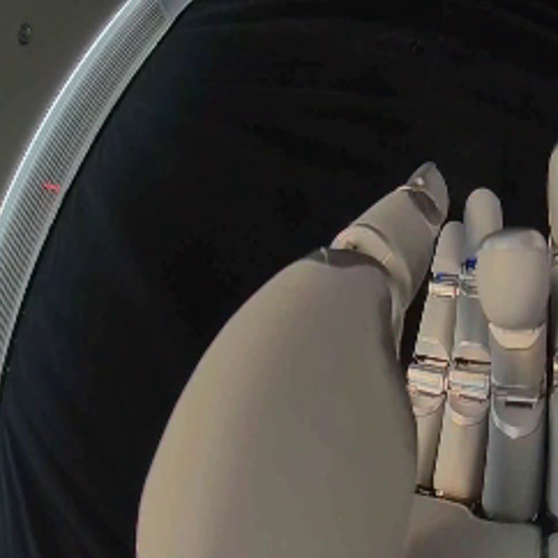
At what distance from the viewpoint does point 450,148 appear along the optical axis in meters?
0.65

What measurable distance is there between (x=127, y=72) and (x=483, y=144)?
1.37 m

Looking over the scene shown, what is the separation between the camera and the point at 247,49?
1.00 m

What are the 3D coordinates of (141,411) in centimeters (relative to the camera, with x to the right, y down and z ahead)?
(-35.7, 25.2, 74.8)

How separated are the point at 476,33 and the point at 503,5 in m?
0.20

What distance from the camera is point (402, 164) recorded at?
0.68 meters

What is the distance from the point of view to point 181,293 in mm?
797

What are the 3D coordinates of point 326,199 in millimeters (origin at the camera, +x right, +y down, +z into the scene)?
(106, -149, 722)

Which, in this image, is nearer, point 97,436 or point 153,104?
point 97,436

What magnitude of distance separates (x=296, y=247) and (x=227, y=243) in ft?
0.60

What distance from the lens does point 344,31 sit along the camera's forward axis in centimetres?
87.7

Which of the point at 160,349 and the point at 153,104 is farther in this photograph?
the point at 153,104

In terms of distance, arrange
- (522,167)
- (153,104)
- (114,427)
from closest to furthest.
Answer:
(522,167) → (114,427) → (153,104)

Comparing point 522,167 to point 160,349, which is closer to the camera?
point 522,167

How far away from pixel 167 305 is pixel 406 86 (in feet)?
2.53

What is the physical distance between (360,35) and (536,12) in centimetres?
62.3

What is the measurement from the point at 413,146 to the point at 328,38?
1.461ft

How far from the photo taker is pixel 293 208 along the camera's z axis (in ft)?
2.45

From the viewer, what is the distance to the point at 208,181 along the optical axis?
2.860 ft

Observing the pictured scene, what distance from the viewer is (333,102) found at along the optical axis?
0.80 m

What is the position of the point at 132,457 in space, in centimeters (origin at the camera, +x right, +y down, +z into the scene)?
(-38.8, 34.1, 72.2)

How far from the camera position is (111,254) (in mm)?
944

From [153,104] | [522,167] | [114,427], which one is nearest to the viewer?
[522,167]
